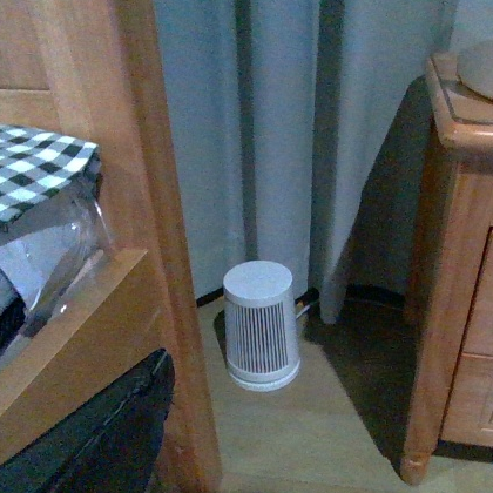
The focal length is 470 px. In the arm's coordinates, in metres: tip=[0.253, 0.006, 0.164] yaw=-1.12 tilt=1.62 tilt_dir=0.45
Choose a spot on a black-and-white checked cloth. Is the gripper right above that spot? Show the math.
Black-and-white checked cloth: at (0, 184)
Spot straight below the gripper: below the picture
Error right in the picture: about -0.194 m
Error up in the picture: about 0.187 m
Picture right, in the arm's axes = (cos(yaw), sin(yaw)) = (cos(-1.12), sin(-1.12)) = (0.436, -0.900)
Picture up, in the arm's axes = (-sin(yaw), cos(yaw)) = (0.900, 0.436)
Move = error right * picture right + error up * picture up = -0.194 * (0.436, -0.900) + 0.187 * (0.900, 0.436) = (0.084, 0.256) m
New position = tip + move = (0.253, 0.006) + (0.084, 0.256) = (0.337, 0.262) m
Distance to move = sqrt(0.084^2 + 0.256^2) = 0.269 m
Lined up (within 0.02 m)? 0.269 >= 0.02, so no
